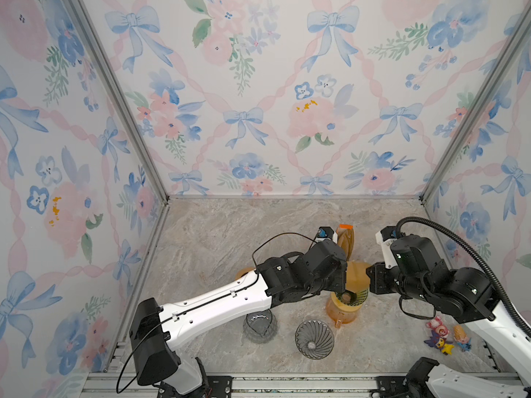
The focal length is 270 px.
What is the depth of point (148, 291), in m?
0.951
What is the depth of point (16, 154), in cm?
54.8
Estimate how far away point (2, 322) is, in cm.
52.5
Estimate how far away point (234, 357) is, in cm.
81.4
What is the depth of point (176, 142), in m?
1.074
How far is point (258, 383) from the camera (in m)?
0.781
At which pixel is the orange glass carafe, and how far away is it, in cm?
(340, 313), 83.4 cm
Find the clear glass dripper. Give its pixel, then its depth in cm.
(315, 340), 82.3 cm
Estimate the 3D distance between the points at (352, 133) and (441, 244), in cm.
59.4
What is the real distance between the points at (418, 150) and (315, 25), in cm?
62.2
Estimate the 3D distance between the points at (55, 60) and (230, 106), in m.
0.482
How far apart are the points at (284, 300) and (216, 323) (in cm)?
12.4
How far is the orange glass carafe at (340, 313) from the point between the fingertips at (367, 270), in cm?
20.8
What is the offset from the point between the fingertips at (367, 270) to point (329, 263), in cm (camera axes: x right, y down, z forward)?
-13.2, -4.2, -18.2
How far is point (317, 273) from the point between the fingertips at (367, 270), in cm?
22.9
